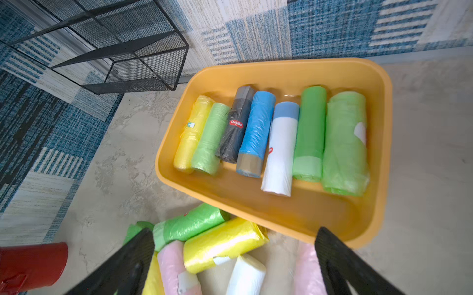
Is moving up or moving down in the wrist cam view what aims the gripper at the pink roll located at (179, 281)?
down
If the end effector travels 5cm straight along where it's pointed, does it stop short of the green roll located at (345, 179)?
yep
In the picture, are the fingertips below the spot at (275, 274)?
nope
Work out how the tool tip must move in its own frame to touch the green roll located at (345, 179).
right 14cm, down 4cm, forward 11cm
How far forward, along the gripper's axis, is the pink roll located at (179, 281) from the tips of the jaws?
8cm
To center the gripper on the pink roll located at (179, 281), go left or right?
left
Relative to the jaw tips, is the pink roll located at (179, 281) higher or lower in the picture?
lower
